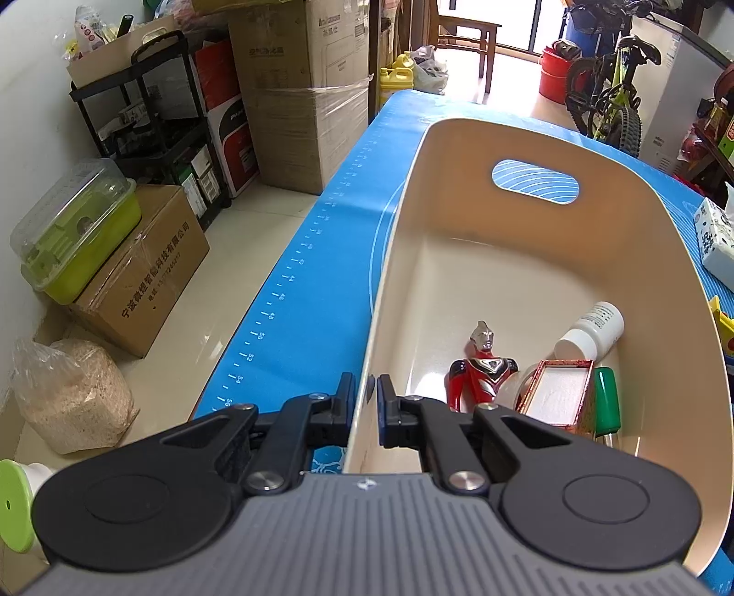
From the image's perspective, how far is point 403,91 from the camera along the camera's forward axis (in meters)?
0.508

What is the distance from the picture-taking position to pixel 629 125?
1.574 feet

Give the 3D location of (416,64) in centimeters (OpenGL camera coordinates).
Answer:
(23.3, 113.1, -134.6)

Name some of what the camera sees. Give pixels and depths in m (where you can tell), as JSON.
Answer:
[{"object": "red-rimmed box", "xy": [558, 397]}, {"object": "cream plastic bin", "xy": [395, 275]}, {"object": "white bottle", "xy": [592, 333], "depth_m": 0.208}, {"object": "black shelf rack", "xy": [152, 129], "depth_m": 0.675}]

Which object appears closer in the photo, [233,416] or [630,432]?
[233,416]

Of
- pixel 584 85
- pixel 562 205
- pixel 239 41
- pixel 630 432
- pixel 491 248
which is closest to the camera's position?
pixel 630 432

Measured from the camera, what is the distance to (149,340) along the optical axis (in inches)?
27.96

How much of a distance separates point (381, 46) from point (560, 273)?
1.240m

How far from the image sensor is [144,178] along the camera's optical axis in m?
0.733

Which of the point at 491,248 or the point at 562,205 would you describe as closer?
the point at 562,205

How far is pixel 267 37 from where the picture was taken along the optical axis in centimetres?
62.1

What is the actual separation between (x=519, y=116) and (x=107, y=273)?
0.852 metres

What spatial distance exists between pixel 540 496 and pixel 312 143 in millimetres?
964

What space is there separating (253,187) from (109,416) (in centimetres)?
82.7

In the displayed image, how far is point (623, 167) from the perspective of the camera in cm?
20.5

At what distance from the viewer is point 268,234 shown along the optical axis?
93.3cm

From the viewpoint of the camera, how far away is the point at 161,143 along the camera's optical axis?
67.0 cm

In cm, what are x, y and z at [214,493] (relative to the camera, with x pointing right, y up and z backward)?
(-2.8, -3.5, -5.1)
